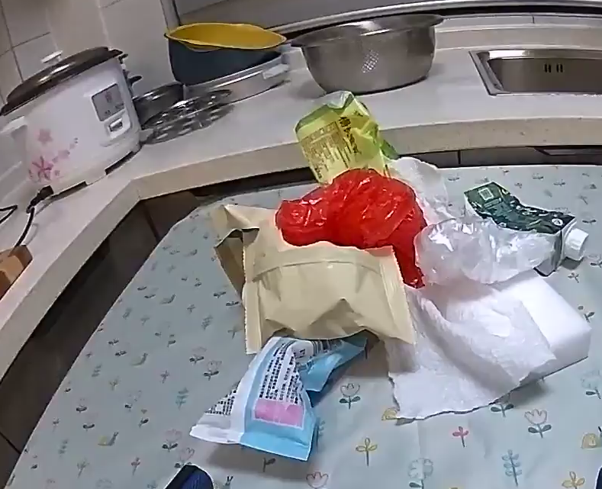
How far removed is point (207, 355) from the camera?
16.60 inches

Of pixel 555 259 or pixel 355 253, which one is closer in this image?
pixel 355 253

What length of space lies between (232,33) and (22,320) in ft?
2.884

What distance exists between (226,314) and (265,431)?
20.4 centimetres

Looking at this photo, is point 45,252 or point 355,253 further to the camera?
point 45,252

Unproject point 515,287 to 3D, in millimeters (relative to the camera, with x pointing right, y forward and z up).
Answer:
(162, 330, -30)

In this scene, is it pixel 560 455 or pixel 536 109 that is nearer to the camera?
pixel 560 455

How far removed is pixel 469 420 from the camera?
280mm

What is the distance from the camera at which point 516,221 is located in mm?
412

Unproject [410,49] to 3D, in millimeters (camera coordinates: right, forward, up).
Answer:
(167, 737, 337)

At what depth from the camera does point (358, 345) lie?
1.139 ft

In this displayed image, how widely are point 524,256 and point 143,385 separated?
1.160 feet

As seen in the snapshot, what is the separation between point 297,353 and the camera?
316 mm

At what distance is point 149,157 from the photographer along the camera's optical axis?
815 mm

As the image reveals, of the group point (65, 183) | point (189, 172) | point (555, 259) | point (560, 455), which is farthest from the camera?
point (65, 183)

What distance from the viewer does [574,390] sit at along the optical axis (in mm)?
269

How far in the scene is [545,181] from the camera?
20.60 inches

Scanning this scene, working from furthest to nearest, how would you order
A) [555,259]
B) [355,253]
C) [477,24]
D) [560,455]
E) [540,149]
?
[477,24], [540,149], [555,259], [355,253], [560,455]

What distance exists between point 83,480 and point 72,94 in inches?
24.73

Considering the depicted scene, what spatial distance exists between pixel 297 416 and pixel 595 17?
1.174 metres

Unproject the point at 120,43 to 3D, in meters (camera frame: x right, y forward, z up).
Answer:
(-0.537, 1.203, 0.585)

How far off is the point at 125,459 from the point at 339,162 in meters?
0.361

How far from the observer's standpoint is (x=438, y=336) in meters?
0.324
